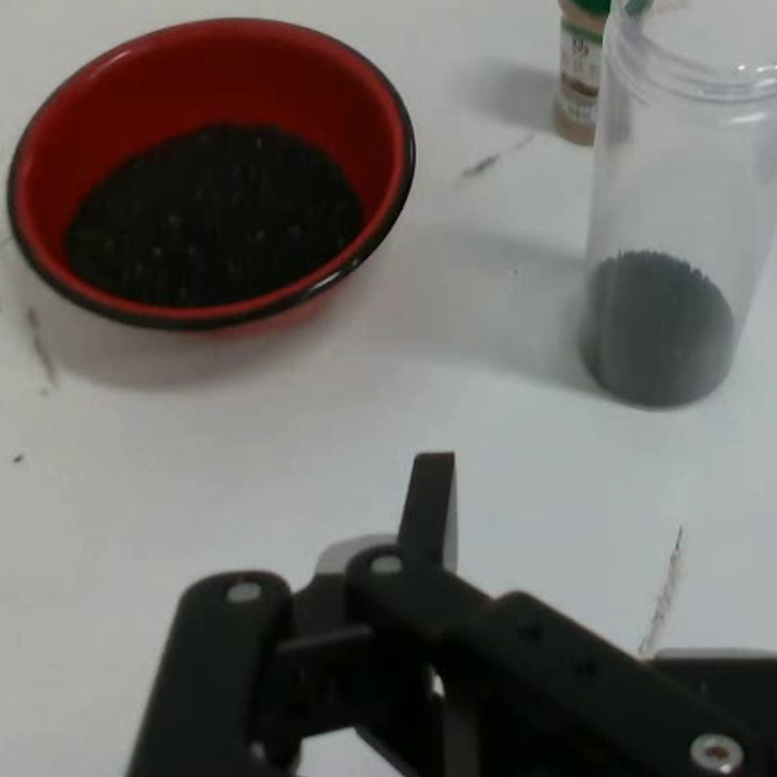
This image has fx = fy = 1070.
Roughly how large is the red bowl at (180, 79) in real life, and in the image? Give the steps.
Physical size ≈ 15.5 cm
Edge pixels: (9, 174), (411, 174)
Size in pixels = 411 − 9 = 402 px
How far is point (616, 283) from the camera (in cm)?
37.6
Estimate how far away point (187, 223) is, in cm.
43.6
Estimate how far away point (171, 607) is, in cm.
39.0
